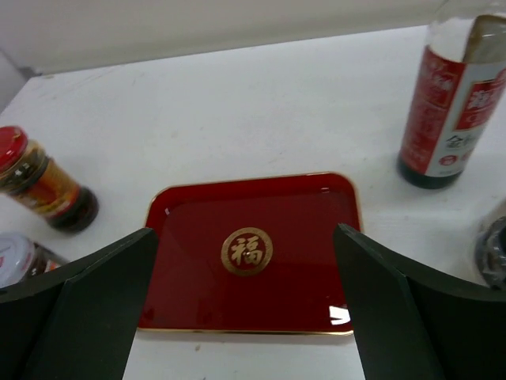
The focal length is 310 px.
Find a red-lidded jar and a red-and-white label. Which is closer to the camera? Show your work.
Red-lidded jar: at (32, 178), depth ≈ 32.1 cm
Red-and-white label: at (457, 94), depth ≈ 22.7 cm
Depths: 22.7 < 32.1
Closer to the camera: red-and-white label
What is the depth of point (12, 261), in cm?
27.3
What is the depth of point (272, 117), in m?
0.441
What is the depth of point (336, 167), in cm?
37.0
